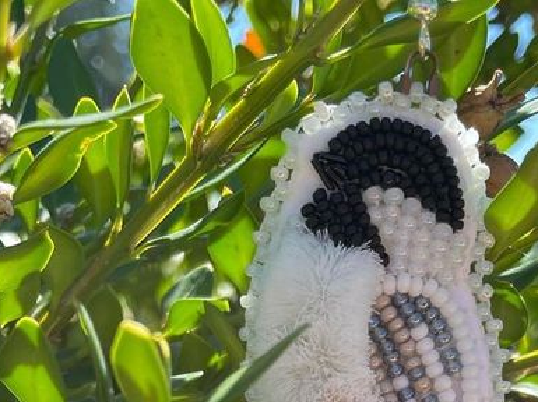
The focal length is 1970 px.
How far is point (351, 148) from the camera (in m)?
0.322
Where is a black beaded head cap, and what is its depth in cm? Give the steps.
Position in the image: (386, 170)
Opposite edges: (302, 207), (452, 159)
Size in the image = sqrt((452 - 302)^2 + (207 - 159)^2) = 157 px
True size ≈ 2.6 cm
Distance from the camera = focal length * true size / size in the image = 1970 * 2.6 / 157 = 32.6 cm
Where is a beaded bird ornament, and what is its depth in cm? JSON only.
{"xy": [387, 342], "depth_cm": 32.2}
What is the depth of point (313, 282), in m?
0.314
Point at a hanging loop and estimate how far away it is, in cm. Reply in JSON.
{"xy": [431, 77], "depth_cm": 33.9}
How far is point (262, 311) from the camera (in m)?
0.315
